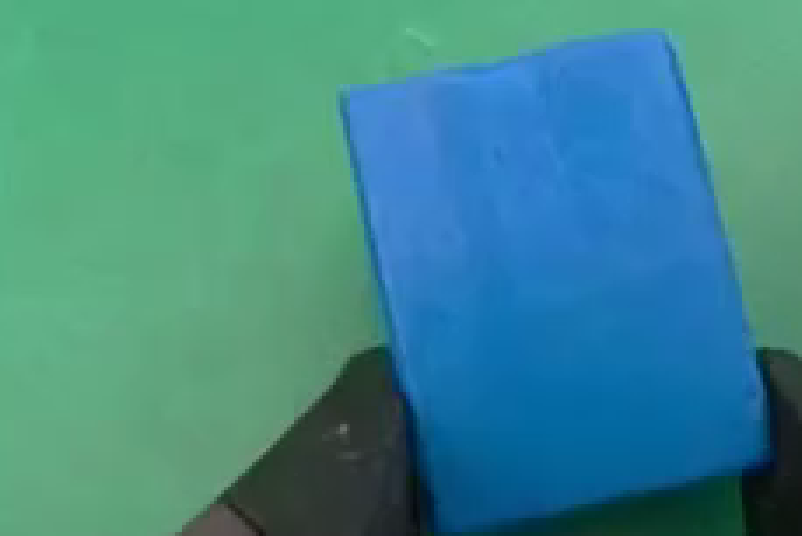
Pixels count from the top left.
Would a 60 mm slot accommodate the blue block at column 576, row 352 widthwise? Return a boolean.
True
